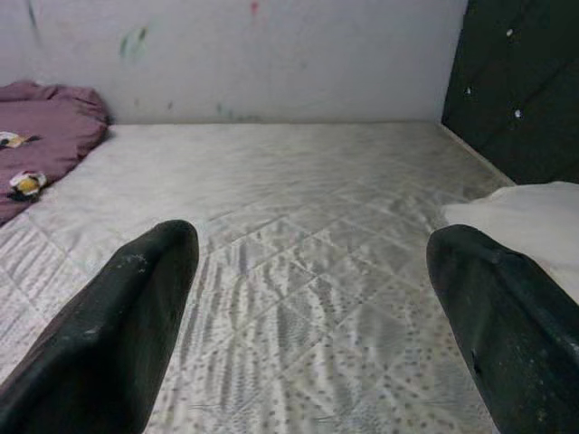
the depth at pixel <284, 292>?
62.0 centimeters

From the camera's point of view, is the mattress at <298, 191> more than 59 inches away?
no

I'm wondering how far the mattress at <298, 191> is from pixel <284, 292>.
35.2 centimeters

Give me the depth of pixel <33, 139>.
109.4 centimeters

